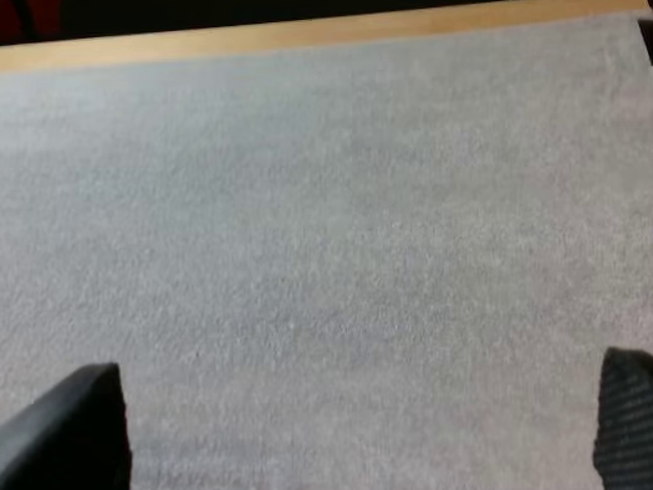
Operator: What's the range from the camera to the surface at (284,346)?
Robot: 48.4cm
Operator: What's the range from the camera to the surface at (276,391)?
Robot: 46.1cm
Operator: How far does the surface at (306,428) lie from the point of view of this shot?
Robot: 43.9cm
Operator: Judging from the image, how far is the surface at (284,346) from the surface at (248,185)?
Robot: 17.6cm
Operator: Distance between the surface at (19,212) and the surface at (306,428) please
Robot: 34.8cm
Operator: Compare the depth of the surface at (236,323) and the surface at (387,86). Which is farther?
Robot: the surface at (387,86)
